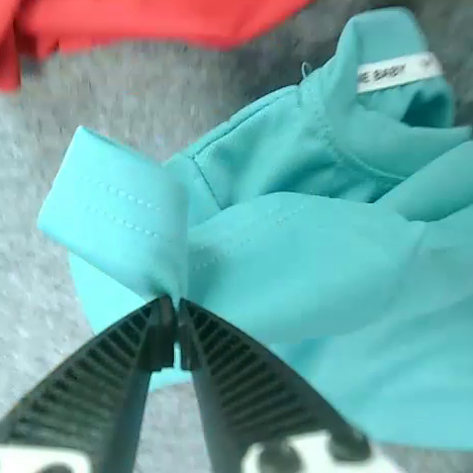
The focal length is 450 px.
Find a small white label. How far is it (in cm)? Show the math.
Pixel: (397, 73)
Opposite edges: (395, 57), (400, 84)
Size in pixels = sqrt((400 - 395)**2 + (84 - 57)**2) = 27 px
True size ~ 1.1 cm
Depth = focal length * true size / size in pixels = 450 * 1.1 / 27 = 18.3 cm
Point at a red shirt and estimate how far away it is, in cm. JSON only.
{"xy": [132, 14], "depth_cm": 19.0}
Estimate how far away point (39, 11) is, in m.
0.195
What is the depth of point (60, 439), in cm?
8.0
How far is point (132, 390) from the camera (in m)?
0.097
